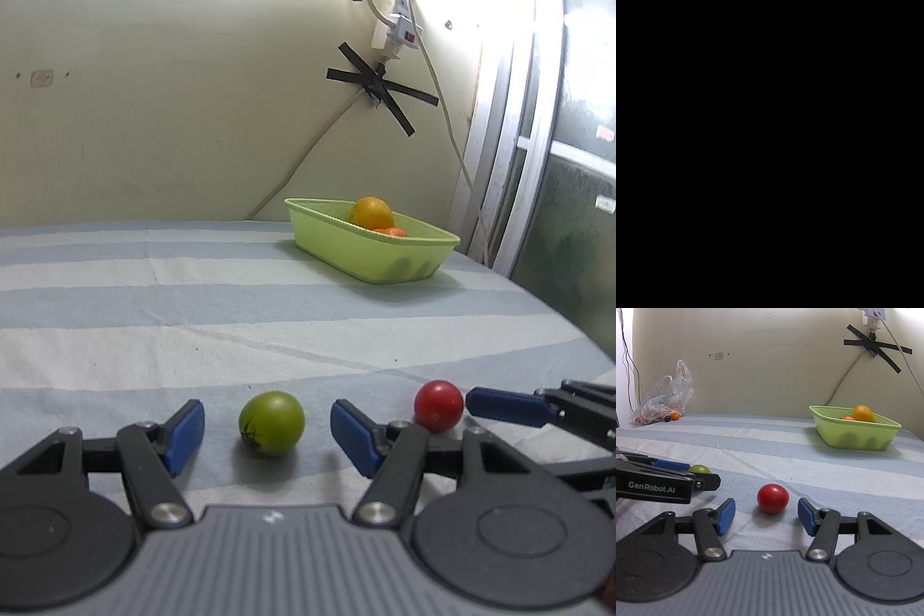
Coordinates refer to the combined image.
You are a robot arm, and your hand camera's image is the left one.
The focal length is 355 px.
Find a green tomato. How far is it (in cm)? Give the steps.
Pixel: (271, 423)
Endpoints: (253, 450), (290, 394)
Apparent size = √((290 - 253)² + (450 - 394)²) = 67 px
Physical size ≈ 2.9 cm
Depth = focal length · physical size / apparent size = 355 · 2.9 / 67 = 15.4 cm
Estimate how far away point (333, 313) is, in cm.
27.1
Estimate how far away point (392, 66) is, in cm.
44.0
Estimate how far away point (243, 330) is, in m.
0.236
